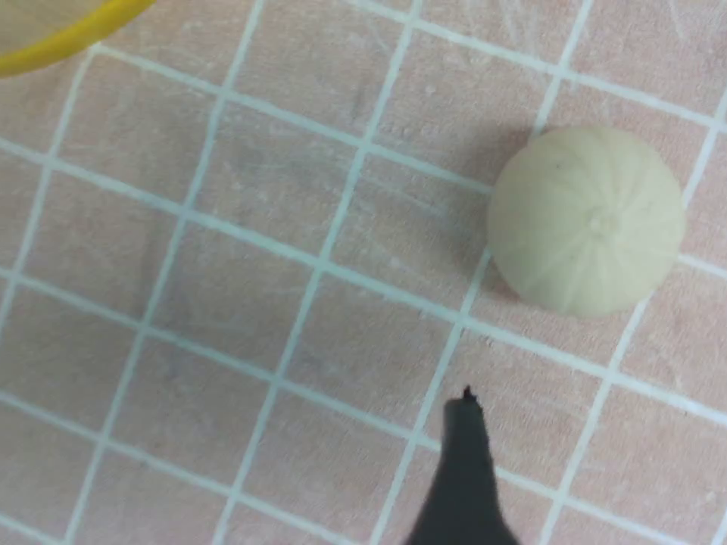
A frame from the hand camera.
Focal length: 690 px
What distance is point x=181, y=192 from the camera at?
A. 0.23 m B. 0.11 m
A
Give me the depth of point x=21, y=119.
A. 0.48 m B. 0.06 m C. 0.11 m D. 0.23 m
D
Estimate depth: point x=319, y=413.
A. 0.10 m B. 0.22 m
B
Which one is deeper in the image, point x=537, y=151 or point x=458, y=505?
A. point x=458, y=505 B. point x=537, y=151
B
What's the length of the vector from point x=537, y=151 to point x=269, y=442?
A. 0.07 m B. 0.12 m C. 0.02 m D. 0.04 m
B
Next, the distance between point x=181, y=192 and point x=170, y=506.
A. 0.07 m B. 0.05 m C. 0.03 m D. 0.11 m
D
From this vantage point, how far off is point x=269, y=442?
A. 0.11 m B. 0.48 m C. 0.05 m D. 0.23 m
D
